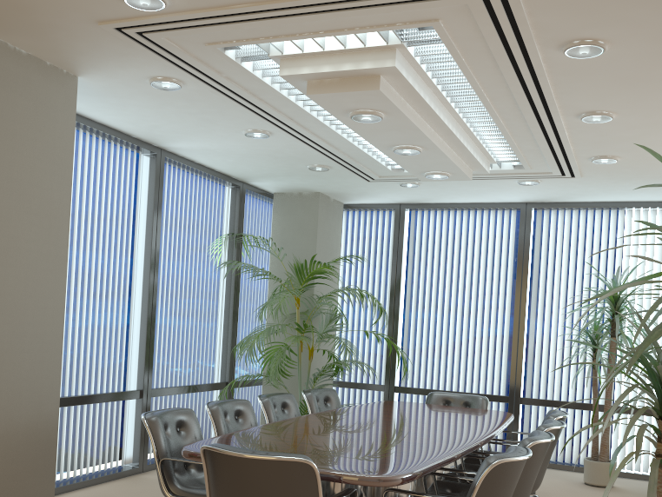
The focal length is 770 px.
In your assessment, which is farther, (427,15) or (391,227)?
(391,227)

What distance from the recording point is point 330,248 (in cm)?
946

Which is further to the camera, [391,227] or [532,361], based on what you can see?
[391,227]

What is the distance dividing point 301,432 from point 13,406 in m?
1.84

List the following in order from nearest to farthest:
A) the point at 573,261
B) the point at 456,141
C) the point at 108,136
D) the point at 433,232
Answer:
the point at 456,141, the point at 108,136, the point at 573,261, the point at 433,232

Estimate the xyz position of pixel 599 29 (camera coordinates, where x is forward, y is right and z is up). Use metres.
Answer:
(4.02, 1.34, 1.08)

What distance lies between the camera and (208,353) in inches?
324

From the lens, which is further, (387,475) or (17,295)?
(17,295)

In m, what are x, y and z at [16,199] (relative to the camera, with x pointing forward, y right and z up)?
(4.69, -1.92, 0.30)

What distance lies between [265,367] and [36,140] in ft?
16.0

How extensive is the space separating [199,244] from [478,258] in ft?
11.0

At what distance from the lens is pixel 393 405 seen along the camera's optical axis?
7.30m

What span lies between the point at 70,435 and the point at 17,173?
8.27ft

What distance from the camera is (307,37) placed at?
4.29 metres

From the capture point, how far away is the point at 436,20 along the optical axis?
3998 millimetres

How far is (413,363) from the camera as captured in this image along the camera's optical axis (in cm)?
948

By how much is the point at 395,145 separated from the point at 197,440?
2607mm

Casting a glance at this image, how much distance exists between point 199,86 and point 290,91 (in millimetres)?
622

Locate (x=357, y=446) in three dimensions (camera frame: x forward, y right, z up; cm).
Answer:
(462, 16, -121)

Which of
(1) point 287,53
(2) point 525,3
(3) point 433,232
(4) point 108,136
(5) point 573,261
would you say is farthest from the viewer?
(3) point 433,232

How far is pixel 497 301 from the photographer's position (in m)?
9.20

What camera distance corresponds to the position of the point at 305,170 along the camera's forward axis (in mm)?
7922

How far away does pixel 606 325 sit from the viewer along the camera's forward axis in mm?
8114
